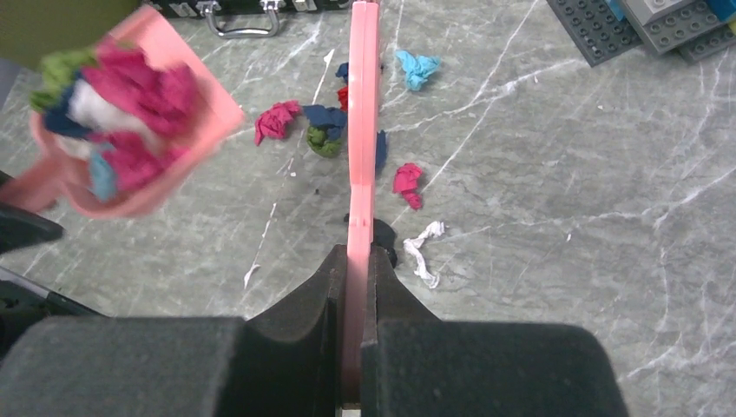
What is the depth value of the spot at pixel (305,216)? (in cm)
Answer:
46.6
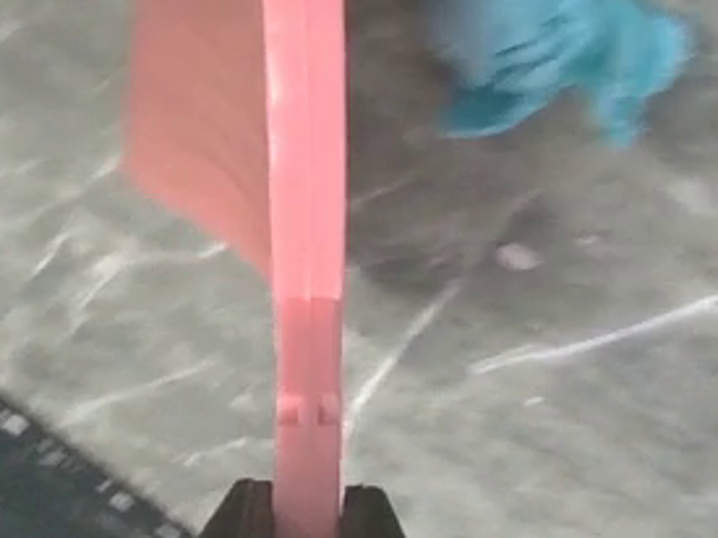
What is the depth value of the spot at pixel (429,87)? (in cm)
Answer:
22.9
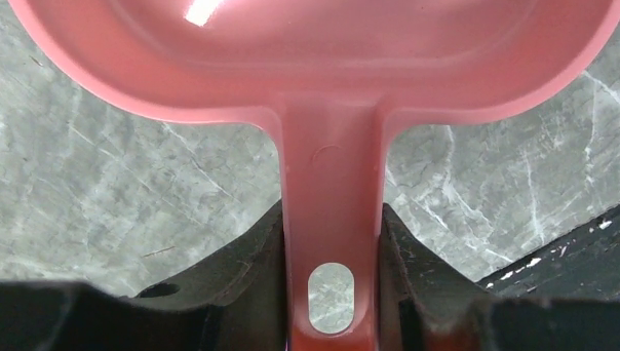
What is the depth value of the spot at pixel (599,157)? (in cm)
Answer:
17.0
